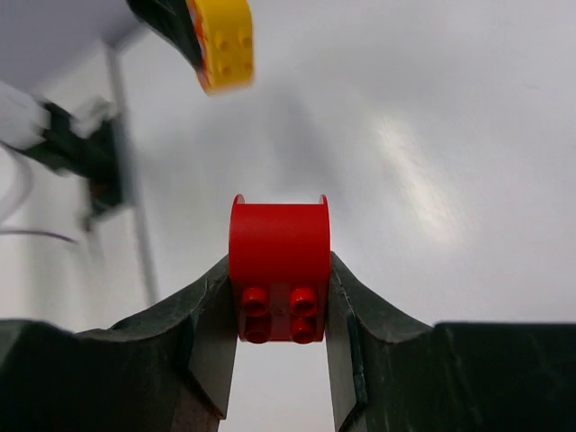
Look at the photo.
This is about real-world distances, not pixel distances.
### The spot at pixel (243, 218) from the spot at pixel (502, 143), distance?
Around 36.4 cm.

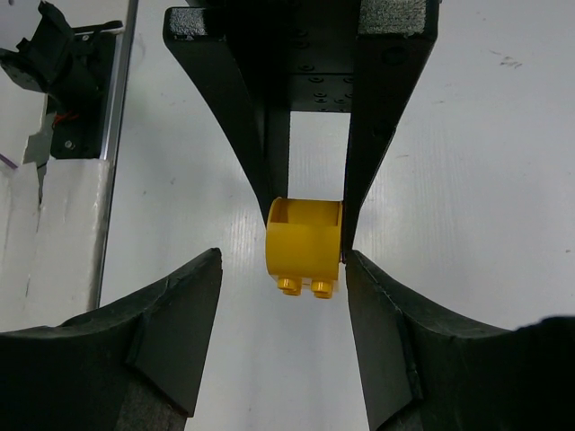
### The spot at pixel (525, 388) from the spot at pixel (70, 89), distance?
Around 55.8 cm.

